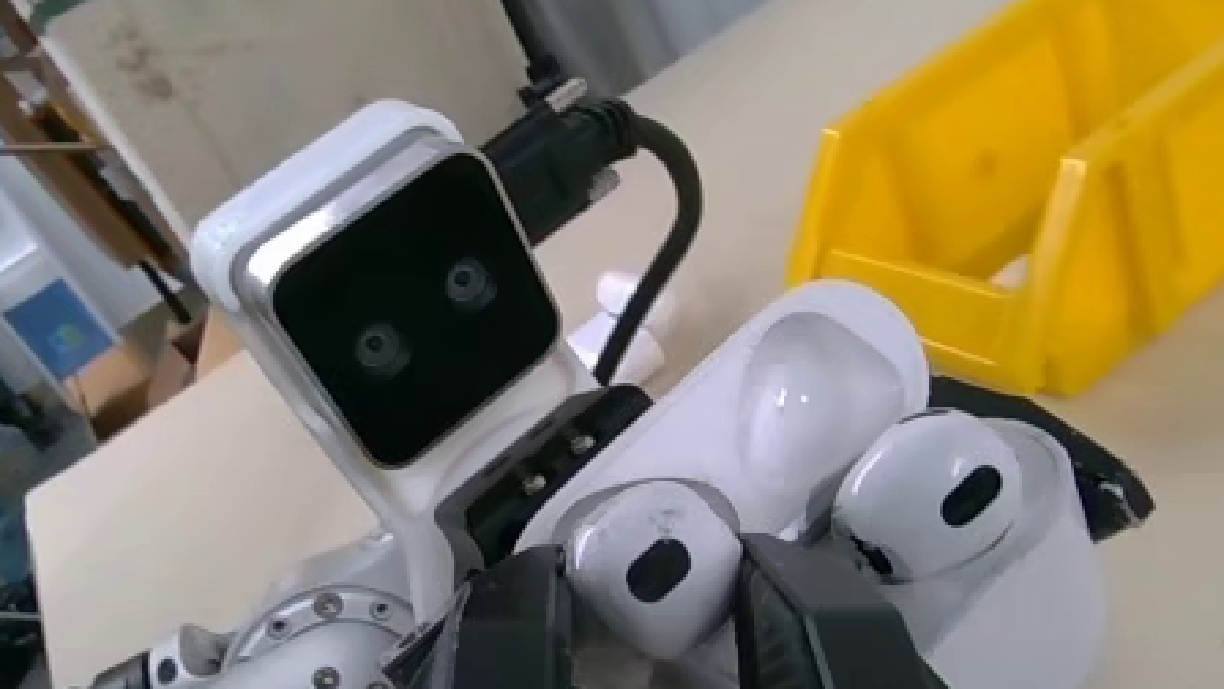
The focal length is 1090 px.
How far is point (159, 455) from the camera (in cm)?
67.7
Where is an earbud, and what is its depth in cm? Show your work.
Location: (927, 501)
Edges: (876, 444), (983, 550)
Apparent span = sqrt((983 - 876)^2 + (550 - 444)^2) = 151 px
Actual span ≈ 1.7 cm
Distance from the camera = focal length * actual span / apparent span = 1090 * 1.7 / 151 = 12.3 cm
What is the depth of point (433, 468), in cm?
18.7
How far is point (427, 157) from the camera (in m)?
0.166
